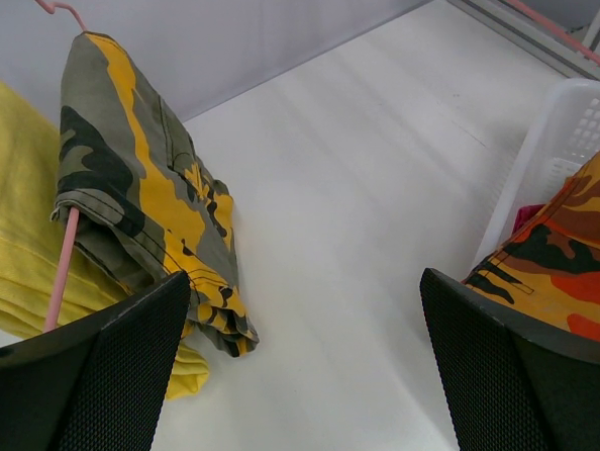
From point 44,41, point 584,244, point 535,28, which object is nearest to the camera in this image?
point 584,244

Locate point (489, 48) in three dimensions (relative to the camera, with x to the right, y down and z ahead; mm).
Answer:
(327, -306, 673)

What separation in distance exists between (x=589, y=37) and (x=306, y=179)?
1.474 ft

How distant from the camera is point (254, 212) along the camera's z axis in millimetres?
568

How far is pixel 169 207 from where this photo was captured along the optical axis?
0.319 metres

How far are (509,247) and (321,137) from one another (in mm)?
350

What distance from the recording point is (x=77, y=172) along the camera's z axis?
0.230 metres

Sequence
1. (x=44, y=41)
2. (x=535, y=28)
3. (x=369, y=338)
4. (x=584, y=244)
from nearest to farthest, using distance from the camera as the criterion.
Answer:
(x=584, y=244), (x=369, y=338), (x=44, y=41), (x=535, y=28)

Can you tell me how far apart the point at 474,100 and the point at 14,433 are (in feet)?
2.227

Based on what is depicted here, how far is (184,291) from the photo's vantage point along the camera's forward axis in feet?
0.470

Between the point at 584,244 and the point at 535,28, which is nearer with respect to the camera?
the point at 584,244

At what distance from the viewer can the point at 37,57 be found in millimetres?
526

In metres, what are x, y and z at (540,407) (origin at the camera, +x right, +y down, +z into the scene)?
(0.045, 0.034, 0.072)

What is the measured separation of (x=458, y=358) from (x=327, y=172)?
48.8 centimetres

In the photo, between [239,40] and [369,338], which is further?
[239,40]

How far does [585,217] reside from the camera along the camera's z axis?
0.377 m

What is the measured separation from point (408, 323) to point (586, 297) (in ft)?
0.617

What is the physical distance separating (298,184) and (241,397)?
297 millimetres

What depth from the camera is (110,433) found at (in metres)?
0.090

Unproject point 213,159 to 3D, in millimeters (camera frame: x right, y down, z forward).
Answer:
(-138, -105, 634)

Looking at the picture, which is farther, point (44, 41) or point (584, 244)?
point (44, 41)

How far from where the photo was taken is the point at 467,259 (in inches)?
19.01

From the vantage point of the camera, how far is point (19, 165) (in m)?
0.307
